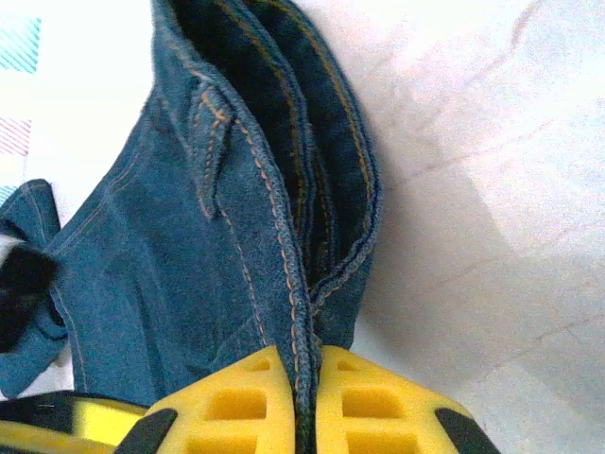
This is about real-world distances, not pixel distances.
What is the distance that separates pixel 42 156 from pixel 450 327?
0.617m

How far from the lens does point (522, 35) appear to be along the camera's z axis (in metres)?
0.090

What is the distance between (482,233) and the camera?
101 mm

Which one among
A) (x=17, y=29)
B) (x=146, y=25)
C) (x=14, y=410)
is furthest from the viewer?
(x=17, y=29)

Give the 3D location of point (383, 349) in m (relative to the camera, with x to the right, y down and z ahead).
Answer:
(0.029, 0.042, 0.127)

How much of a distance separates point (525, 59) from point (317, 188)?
0.070m

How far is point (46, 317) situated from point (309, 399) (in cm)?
46.8

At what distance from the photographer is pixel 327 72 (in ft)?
0.430

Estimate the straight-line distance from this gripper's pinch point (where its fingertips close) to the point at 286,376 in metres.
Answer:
0.019

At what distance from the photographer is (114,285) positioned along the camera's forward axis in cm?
28.1

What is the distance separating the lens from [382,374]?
0.075 meters

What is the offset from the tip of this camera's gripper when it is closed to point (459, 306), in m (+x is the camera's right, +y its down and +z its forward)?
(0.045, -0.012, 0.014)

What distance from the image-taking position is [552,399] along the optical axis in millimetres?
92

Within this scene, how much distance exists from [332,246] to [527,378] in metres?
0.067

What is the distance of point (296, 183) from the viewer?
0.131m

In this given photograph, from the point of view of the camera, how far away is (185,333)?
211 mm

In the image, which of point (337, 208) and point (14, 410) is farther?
point (14, 410)

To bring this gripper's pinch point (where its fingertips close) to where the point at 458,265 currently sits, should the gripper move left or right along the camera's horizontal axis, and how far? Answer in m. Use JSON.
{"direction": "right", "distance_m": 0.045}

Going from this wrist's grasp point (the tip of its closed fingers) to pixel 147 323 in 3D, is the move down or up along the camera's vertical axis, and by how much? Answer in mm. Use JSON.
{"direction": "down", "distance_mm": 29}

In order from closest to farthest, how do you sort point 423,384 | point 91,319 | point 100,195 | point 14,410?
point 423,384
point 14,410
point 100,195
point 91,319

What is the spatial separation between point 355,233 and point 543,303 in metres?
0.056

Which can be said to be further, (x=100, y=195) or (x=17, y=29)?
(x=17, y=29)

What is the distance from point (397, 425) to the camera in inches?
2.29

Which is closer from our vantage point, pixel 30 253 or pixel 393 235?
pixel 393 235

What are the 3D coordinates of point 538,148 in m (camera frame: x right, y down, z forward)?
(0.058, -0.019, 0.089)

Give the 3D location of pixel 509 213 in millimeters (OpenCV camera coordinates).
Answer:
(55, -4, 95)
